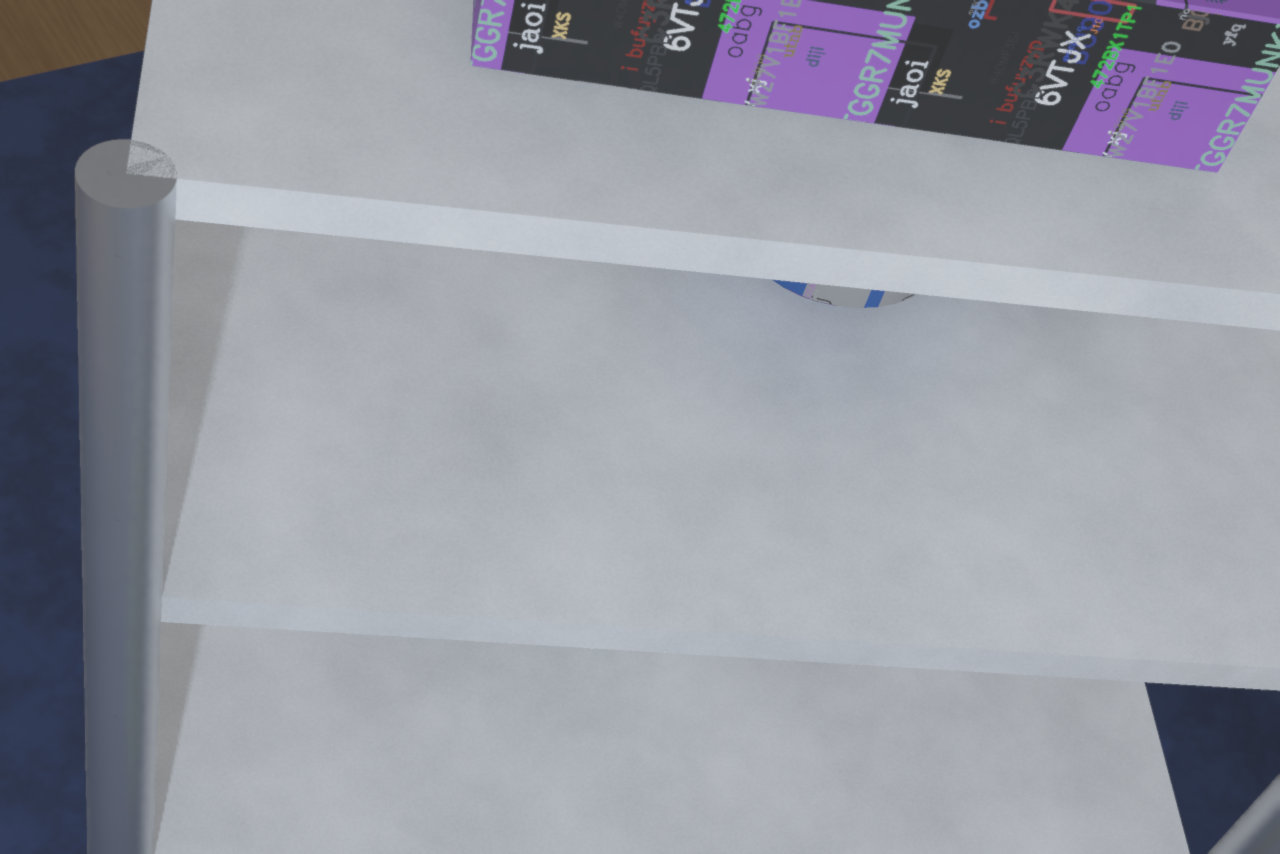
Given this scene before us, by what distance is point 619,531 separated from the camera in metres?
0.545

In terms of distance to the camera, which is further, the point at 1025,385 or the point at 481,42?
the point at 1025,385

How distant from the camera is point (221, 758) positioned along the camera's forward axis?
0.640 meters

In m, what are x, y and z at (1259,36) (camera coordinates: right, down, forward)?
(0.136, -0.086, 0.429)

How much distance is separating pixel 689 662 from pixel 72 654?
29.2 centimetres

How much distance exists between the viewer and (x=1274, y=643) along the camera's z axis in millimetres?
568

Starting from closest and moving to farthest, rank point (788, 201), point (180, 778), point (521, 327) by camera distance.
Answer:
1. point (788, 201)
2. point (521, 327)
3. point (180, 778)

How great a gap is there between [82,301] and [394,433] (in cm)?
15.3

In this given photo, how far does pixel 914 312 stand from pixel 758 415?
0.247ft

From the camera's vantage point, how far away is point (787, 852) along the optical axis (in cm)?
66.1

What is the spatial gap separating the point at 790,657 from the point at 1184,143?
0.179m

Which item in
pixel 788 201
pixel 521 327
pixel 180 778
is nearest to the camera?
pixel 788 201

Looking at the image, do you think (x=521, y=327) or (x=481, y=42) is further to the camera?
(x=521, y=327)

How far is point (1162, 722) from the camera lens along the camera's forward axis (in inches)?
36.61

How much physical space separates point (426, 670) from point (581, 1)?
0.320 m

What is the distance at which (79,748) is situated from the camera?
0.806m

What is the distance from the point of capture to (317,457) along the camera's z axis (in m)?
0.540

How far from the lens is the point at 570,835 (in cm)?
64.8

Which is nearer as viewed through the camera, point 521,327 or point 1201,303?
point 1201,303

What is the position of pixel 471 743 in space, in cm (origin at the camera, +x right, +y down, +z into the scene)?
(-5.7, 10.7, 66.2)

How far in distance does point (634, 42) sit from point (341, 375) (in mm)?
173

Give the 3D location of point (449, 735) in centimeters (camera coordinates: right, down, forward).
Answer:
(-6.5, 10.5, 66.3)

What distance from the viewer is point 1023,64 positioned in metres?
0.433
